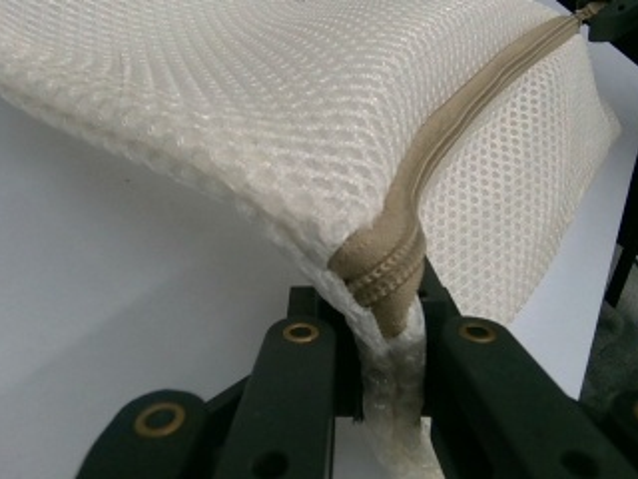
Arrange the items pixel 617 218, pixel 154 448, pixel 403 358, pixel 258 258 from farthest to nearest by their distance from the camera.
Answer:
pixel 617 218
pixel 258 258
pixel 403 358
pixel 154 448

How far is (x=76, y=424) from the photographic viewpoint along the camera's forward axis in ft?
0.27

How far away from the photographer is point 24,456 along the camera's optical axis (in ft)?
0.25

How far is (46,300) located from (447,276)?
0.308 feet

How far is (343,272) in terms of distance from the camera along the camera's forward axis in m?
0.07

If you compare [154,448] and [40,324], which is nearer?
[154,448]

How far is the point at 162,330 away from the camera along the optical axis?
0.10 meters

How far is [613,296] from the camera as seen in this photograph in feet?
0.97

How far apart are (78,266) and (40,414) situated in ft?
0.10

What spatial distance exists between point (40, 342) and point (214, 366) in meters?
0.04

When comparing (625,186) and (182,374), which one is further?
(625,186)

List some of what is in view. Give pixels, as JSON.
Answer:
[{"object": "tan woven zipper", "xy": [455, 130]}]

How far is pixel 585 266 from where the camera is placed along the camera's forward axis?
17.4 centimetres

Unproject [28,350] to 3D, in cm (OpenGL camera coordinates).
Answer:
(-5.8, -2.2, -8.6)

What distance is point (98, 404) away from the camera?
0.09 m

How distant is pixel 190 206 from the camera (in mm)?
121

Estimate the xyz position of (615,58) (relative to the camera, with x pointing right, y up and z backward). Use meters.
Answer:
(0.244, 0.149, -0.353)

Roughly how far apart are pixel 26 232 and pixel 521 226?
0.14 metres
